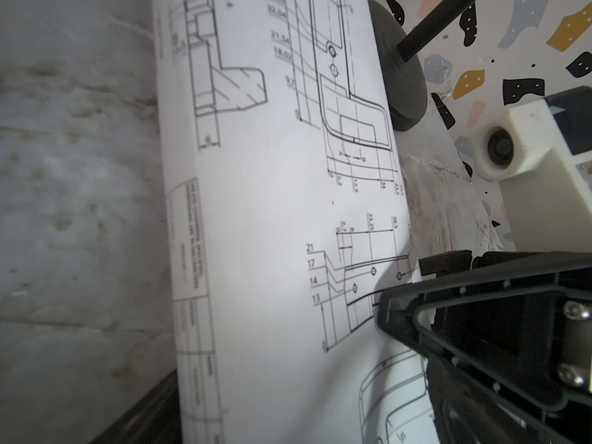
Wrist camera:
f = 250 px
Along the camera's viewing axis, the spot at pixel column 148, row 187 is 10.5 cm out.
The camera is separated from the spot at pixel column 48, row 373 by 7.8 cm.
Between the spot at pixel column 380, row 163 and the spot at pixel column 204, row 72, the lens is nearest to the spot at pixel column 204, row 72.
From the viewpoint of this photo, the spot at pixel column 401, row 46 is 21.5 cm away.
